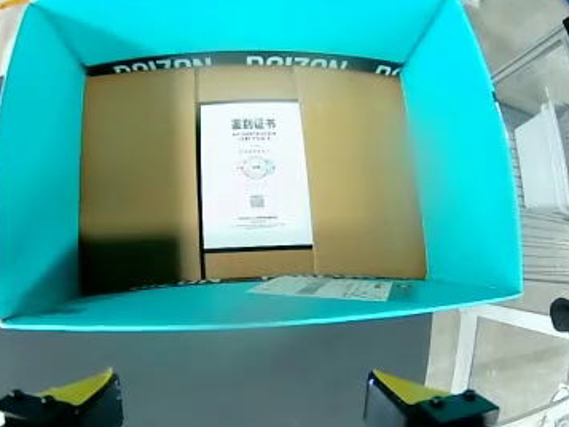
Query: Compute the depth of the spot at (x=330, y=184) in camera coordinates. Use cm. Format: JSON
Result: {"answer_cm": 36.0}
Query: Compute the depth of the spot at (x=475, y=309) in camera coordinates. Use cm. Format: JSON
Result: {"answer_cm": 111.8}
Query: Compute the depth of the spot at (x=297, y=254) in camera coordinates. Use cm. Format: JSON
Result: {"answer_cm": 34.7}
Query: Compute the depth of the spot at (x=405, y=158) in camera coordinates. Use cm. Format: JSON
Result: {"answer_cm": 37.4}
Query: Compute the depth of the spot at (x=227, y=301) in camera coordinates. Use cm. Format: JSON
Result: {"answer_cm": 23.6}
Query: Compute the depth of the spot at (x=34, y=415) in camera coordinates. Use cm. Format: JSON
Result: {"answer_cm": 5.2}
